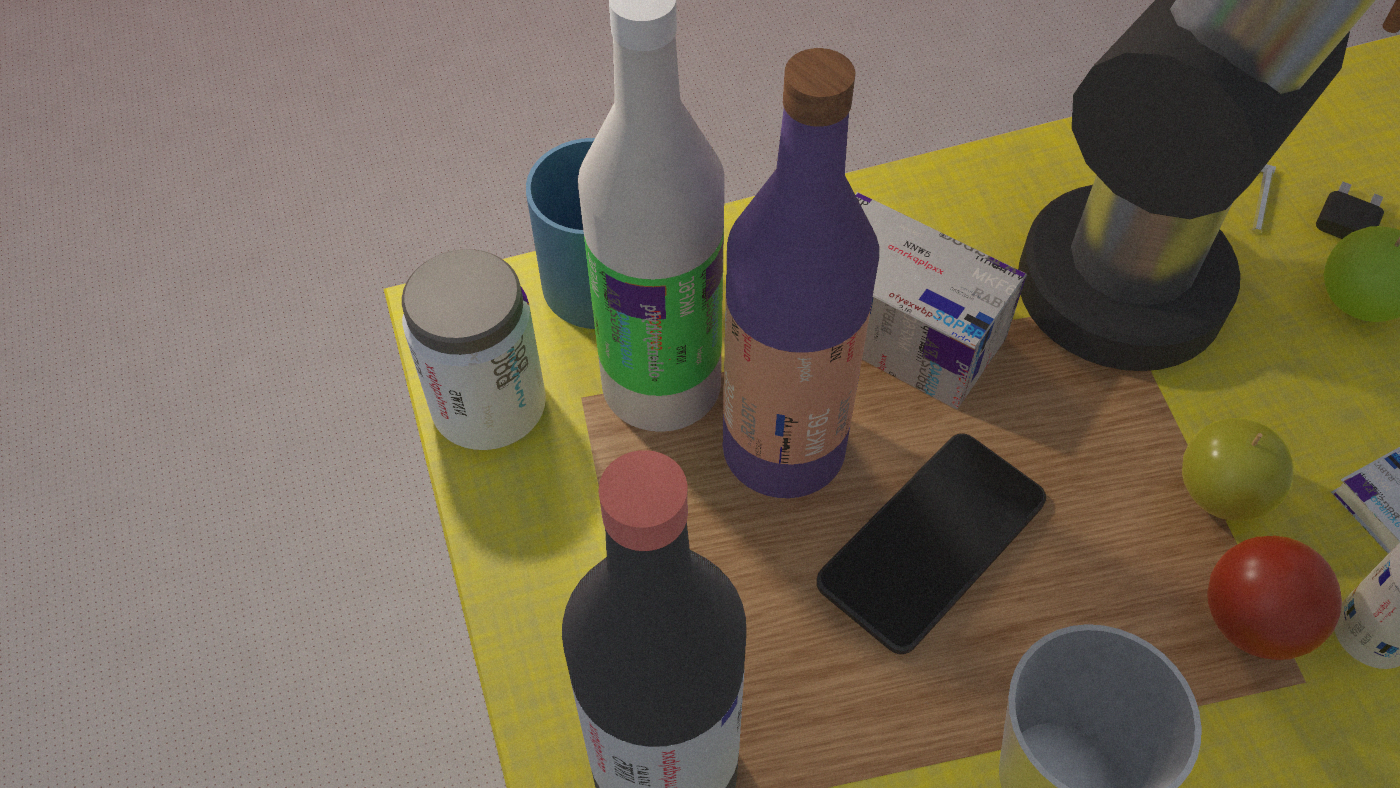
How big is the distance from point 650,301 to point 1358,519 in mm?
441

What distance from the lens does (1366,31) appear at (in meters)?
2.161

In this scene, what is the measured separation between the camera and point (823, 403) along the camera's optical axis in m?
0.699

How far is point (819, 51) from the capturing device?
55.8 cm

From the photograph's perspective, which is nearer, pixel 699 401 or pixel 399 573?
pixel 699 401

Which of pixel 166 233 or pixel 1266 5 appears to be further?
pixel 166 233

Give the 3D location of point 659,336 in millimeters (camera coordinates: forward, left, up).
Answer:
(724, 23, 32)

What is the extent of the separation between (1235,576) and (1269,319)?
23.6 centimetres

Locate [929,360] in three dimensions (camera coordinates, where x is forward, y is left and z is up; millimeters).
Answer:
(794, -140, 20)

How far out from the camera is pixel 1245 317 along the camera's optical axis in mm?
854

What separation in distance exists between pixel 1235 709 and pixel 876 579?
0.204 m

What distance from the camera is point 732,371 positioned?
0.706m

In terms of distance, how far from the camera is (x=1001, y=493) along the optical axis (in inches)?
30.38

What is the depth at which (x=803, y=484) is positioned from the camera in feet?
2.521

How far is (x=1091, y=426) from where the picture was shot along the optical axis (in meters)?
0.807

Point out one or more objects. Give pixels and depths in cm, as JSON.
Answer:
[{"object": "box", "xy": [935, 306], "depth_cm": 77.6}]

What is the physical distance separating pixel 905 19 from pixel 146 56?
1259mm

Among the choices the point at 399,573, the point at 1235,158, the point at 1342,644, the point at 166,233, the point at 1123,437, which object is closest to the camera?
the point at 1235,158
